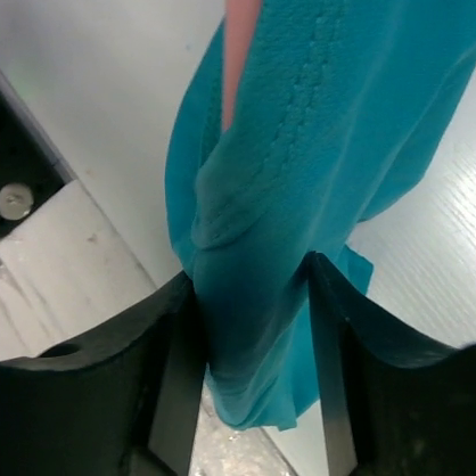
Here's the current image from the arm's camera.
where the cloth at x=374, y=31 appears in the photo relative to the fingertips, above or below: above
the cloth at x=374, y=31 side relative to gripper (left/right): right
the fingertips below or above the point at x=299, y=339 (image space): above
